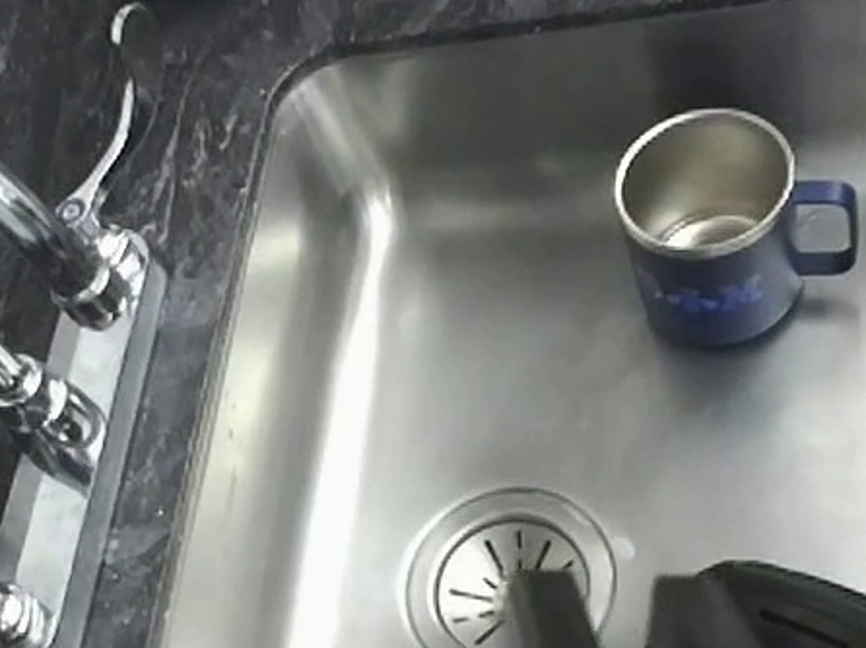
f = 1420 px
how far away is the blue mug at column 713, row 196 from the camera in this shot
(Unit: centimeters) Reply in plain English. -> Relative to the camera, the blue mug at column 713, row 196 sits at a depth of 82.2 cm.
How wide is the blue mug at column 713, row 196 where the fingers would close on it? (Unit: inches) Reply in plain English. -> From the image, the width of the blue mug at column 713, row 196 is estimated at 4.6 in.
